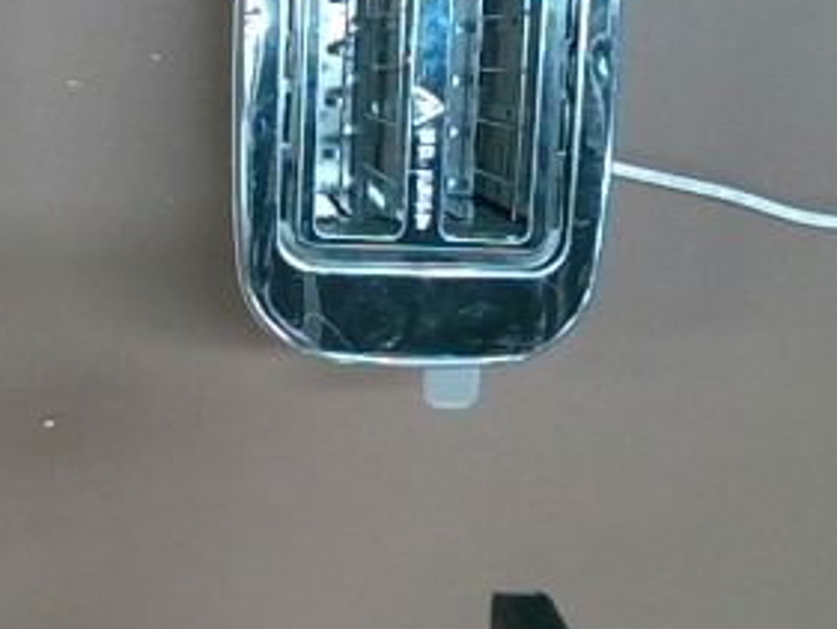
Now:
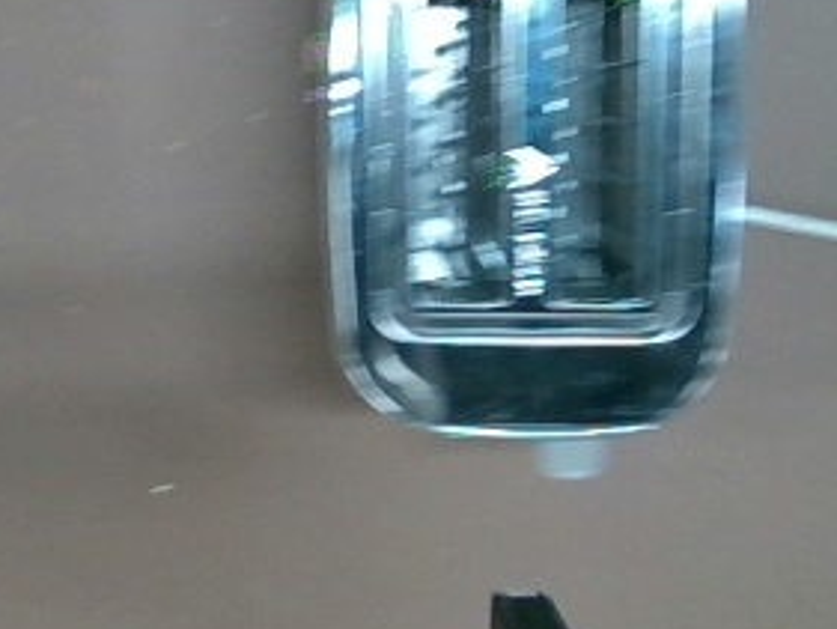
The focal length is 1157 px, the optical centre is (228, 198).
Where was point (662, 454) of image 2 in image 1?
[531, 390]
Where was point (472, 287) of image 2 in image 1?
[365, 222]
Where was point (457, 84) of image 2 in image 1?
[351, 32]
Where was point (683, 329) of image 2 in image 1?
[561, 264]
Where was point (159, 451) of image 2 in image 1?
[48, 385]
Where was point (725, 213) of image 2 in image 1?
[602, 156]
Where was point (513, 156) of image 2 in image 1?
[408, 97]
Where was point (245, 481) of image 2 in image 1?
[133, 415]
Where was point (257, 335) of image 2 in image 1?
[149, 272]
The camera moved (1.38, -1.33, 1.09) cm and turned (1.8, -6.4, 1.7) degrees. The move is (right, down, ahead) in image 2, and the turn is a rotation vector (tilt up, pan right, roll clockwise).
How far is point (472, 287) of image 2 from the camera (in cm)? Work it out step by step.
Same point in image 1: (365, 222)
Lens distortion: small
With the camera's turn undone = (365, 222) rotated by (-1.8, 6.4, -1.7) degrees = (500, 253)
Disparity in y = 253 - 287 = -34 px
Pixels from centre = 253 - 198 = 55 px
Depth = (focal length × move down - pixels from centre × move ahead) / disparity = (1157 × (-1.33) - 55 × 1.09) / (-34) = (-1538.81 - 59.95) / (-34) = -1598.76 / (-34) = 47.0 cm
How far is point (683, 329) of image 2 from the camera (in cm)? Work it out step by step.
Same point in image 1: (561, 264)
Lens distortion: small
With the camera's turn undone = (561, 264) rotated by (-1.8, 6.4, -1.7) degrees = (710, 292)
Disparity in y = 292 - 329 = -37 px
Pixels from centre = 292 - 198 = 94 px
Depth = (focal length × move down - pixels from centre × move ahead) / disparity = (1157 × (-1.33) - 94 × 1.09) / (-37) = (-1538.81 - 102.46) / (-37) = -1641.27 / (-37) = 44.4 cm
